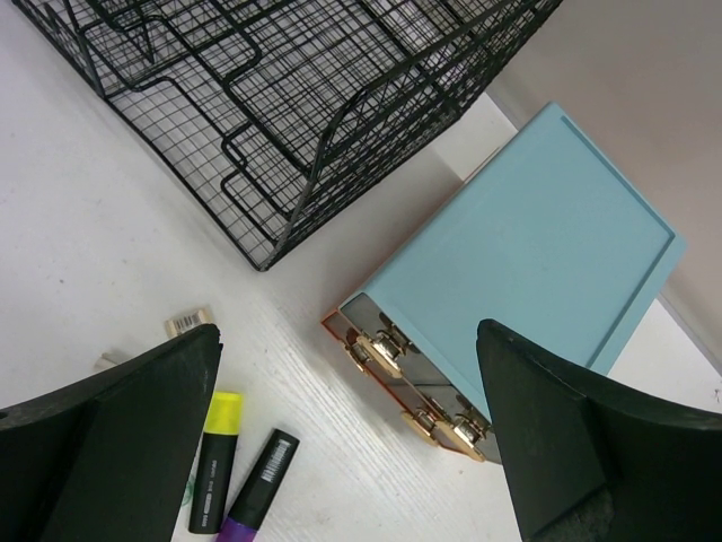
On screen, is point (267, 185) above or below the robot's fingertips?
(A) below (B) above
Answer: (B)
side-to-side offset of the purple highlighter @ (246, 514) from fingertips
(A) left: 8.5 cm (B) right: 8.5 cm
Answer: (A)
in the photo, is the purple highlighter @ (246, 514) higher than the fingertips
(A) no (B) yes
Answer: (A)
